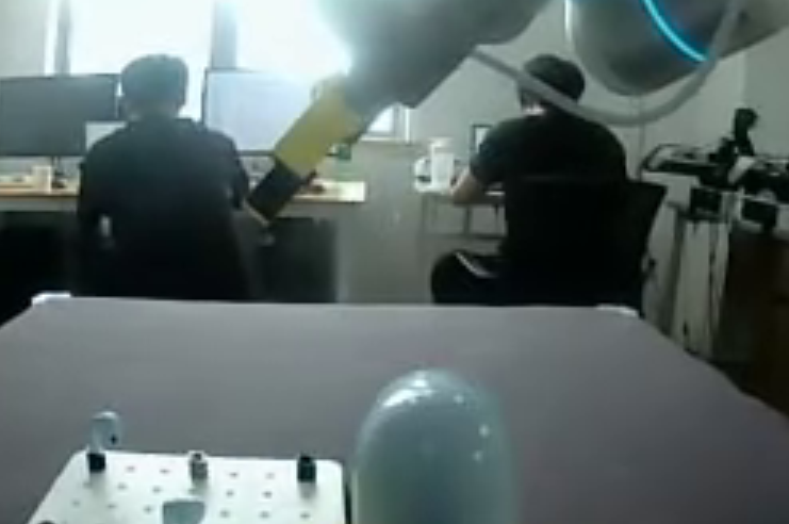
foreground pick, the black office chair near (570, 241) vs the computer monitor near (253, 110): The black office chair
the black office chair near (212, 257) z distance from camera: 1.689 m
